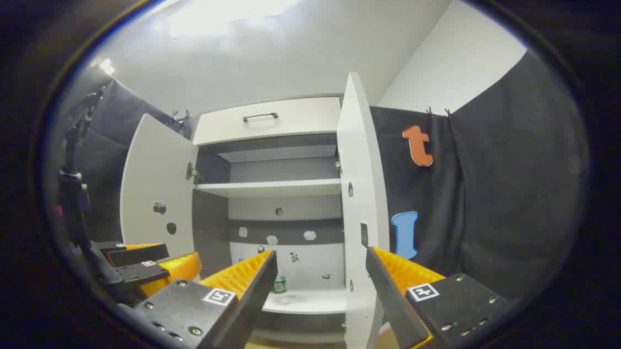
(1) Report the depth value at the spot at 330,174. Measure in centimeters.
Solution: 75.3
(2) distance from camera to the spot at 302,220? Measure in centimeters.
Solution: 77.0
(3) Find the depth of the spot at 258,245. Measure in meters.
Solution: 0.728
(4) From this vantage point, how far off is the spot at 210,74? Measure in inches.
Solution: 51.9
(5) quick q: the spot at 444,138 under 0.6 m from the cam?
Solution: no
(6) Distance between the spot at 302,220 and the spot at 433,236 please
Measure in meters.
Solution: 0.695
